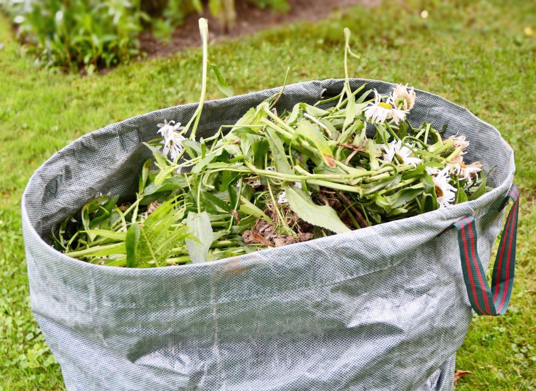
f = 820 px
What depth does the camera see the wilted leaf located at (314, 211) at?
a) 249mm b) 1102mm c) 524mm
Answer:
b
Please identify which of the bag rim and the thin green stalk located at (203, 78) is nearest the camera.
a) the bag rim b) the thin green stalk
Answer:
a
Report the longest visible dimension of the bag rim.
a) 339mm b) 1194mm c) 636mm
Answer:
c
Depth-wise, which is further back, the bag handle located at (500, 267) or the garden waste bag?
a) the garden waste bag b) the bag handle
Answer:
b
